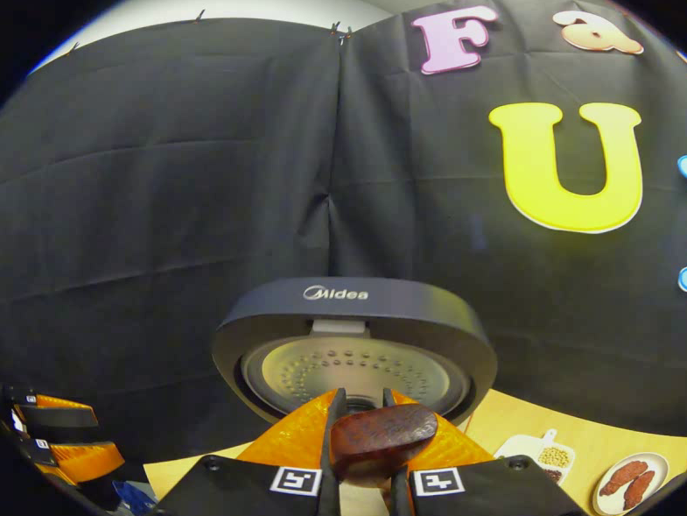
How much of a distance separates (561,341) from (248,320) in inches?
23.20

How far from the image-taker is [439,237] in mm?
662

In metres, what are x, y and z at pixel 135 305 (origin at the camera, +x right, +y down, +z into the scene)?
(-0.676, 0.155, 0.702)

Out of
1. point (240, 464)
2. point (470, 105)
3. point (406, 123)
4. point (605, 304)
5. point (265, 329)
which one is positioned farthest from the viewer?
point (406, 123)

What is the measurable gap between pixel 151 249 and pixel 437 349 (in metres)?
0.875

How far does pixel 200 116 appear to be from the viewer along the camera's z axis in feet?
2.225

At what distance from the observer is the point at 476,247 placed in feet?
1.895

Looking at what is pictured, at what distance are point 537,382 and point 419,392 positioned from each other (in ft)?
1.565

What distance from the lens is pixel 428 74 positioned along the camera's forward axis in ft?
2.127

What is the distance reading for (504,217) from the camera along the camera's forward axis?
52.0 centimetres

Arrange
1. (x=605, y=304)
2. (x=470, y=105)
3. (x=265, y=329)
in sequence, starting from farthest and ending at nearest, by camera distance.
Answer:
1. (x=470, y=105)
2. (x=605, y=304)
3. (x=265, y=329)

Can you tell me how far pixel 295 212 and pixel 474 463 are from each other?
906mm

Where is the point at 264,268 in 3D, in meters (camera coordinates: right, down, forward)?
(-0.264, 0.037, 0.913)

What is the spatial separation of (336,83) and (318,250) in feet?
2.443

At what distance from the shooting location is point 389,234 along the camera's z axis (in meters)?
0.800

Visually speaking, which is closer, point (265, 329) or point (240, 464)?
point (240, 464)

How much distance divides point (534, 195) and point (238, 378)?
0.588 metres

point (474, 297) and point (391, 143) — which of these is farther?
point (391, 143)

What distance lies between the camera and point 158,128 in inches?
24.12

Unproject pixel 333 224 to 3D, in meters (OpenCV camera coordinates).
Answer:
(-0.032, -0.124, 0.915)

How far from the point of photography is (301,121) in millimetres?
871

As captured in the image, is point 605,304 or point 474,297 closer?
point 605,304

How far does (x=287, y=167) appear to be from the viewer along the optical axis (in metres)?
0.870
